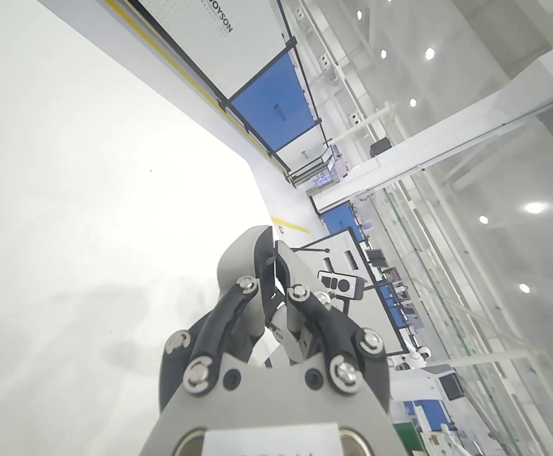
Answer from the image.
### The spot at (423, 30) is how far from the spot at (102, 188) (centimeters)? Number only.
498.7

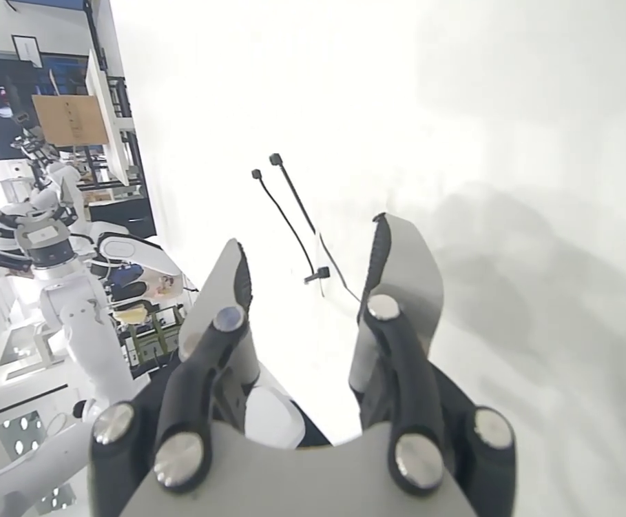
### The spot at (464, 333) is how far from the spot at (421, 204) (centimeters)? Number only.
5.8

